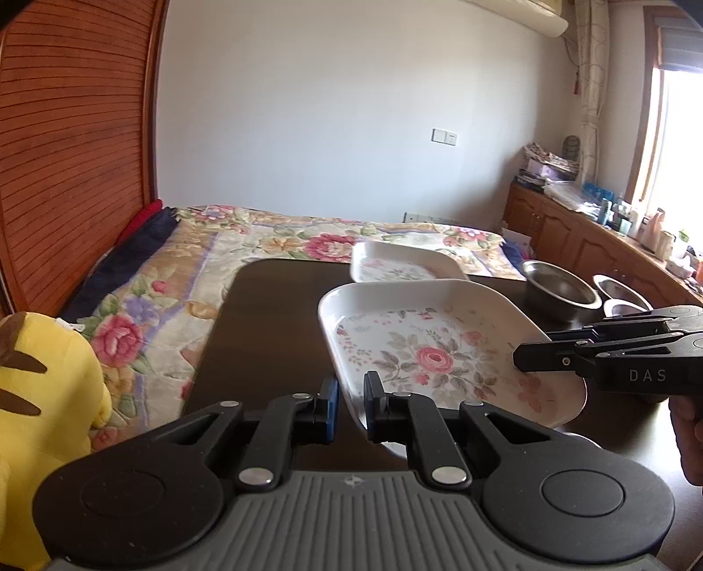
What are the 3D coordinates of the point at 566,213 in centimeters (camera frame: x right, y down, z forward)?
(118.0, -52.2, 152.4)

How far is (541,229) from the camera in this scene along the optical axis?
175.3 centimetres

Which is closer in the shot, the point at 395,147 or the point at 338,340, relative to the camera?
the point at 338,340

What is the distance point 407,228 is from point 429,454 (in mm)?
1323

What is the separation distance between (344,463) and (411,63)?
6.852 feet

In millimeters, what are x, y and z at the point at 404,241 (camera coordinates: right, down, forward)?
(186, -248, 1240)

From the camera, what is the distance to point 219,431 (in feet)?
0.235

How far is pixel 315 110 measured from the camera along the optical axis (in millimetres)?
1660

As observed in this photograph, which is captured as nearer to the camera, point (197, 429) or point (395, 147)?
point (197, 429)

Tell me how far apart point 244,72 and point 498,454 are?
6.821 ft

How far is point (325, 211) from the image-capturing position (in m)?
2.015

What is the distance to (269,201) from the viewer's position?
6.321ft

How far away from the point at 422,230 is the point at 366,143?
847 millimetres

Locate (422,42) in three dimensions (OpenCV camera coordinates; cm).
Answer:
(39.9, -158.7, 147.1)

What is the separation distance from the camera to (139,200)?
87.7 cm

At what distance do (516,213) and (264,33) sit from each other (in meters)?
1.979

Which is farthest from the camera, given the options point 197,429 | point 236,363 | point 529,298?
point 529,298

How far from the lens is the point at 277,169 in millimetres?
1828

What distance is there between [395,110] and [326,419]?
203.3 centimetres

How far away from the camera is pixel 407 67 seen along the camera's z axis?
1.564 meters

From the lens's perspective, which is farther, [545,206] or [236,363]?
[545,206]

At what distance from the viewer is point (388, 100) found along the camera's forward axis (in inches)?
65.92

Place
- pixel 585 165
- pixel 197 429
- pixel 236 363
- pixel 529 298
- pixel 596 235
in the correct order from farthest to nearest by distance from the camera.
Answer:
pixel 585 165, pixel 596 235, pixel 529 298, pixel 236 363, pixel 197 429
